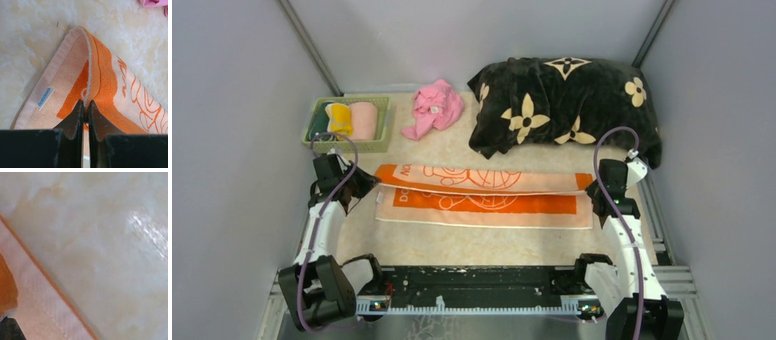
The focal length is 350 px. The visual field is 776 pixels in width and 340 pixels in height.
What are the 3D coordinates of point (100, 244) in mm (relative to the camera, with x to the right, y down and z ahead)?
(9, -7, 239)

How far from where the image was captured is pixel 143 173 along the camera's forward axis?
23.8cm

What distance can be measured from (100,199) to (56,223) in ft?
0.107

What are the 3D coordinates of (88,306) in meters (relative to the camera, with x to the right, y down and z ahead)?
(0.002, 0.034, 0.240)

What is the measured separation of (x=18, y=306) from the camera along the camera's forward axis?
237mm

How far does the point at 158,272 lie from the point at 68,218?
6.8cm

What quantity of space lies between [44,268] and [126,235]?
58mm

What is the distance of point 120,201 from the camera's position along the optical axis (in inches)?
9.39

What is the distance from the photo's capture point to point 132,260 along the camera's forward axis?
0.783 ft

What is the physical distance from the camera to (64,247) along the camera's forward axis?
240 mm

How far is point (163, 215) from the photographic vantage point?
0.238m

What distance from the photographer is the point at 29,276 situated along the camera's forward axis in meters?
0.237

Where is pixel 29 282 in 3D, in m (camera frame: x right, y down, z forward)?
(-0.038, 0.018, 0.237)

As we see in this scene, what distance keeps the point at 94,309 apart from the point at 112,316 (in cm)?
1.3

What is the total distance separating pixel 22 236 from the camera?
9.48 inches

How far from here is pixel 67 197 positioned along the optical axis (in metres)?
0.240
